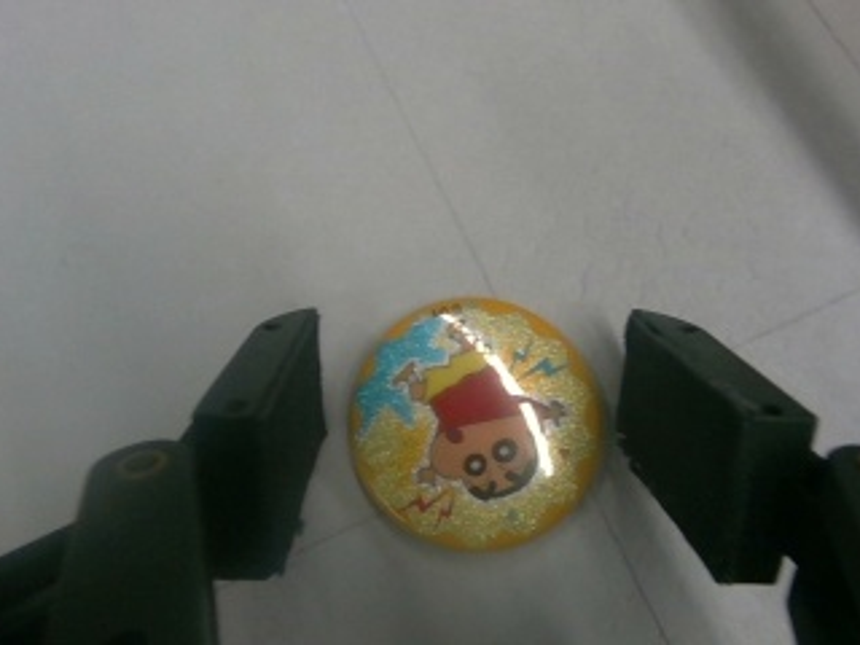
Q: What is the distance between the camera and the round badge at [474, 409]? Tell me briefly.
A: I'd say 10.1cm.
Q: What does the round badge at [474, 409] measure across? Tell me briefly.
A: roughly 4.3cm
